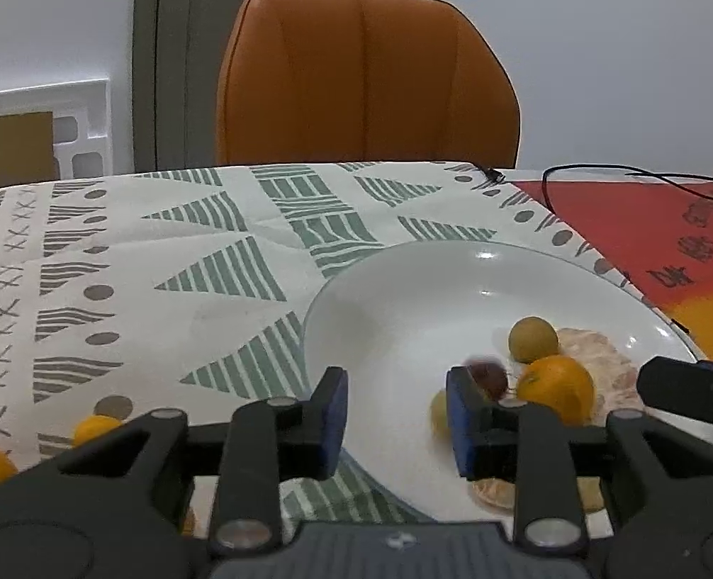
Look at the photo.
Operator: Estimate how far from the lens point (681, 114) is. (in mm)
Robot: 776 mm
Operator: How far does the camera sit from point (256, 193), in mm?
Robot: 418 mm
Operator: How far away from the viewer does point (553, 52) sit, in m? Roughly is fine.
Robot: 1.05 m
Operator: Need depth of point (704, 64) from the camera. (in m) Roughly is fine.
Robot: 0.70 m
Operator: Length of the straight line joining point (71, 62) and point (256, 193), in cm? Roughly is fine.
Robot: 132 cm
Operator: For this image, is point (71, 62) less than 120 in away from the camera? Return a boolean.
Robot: true
